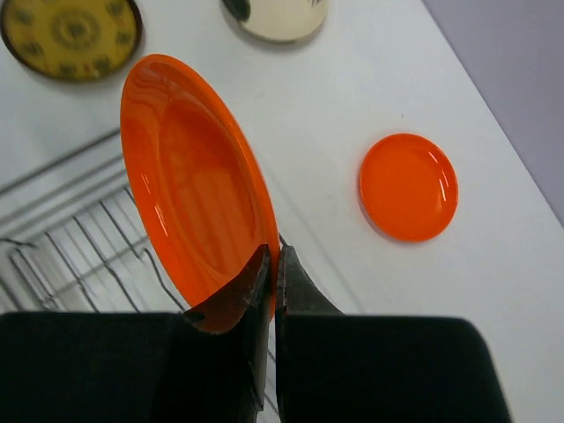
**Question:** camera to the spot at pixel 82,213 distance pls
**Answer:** ~0.386 metres

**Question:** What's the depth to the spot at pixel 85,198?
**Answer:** ~0.389 metres

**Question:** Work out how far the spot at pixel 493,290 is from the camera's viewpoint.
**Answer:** ~0.496 metres

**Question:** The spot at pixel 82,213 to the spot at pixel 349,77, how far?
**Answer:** ~0.385 metres

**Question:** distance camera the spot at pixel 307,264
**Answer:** ~0.438 metres

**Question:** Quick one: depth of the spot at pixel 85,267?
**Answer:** ~0.379 metres

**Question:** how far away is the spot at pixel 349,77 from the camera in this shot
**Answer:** ~0.489 metres

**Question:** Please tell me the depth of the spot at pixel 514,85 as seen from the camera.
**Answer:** ~0.500 metres

